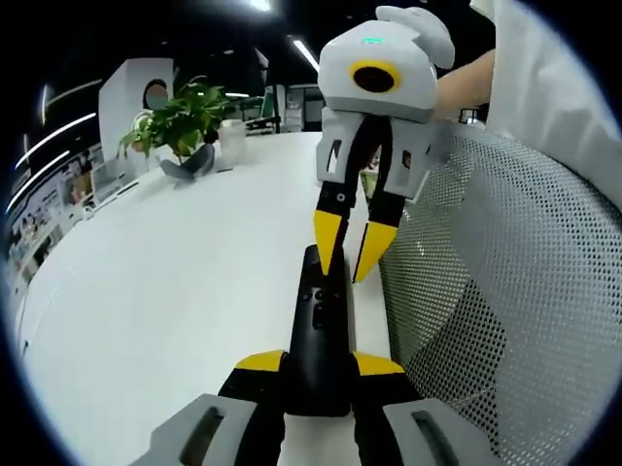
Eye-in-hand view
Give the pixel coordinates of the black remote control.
(x=318, y=325)

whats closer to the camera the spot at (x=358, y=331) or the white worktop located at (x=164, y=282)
the spot at (x=358, y=331)

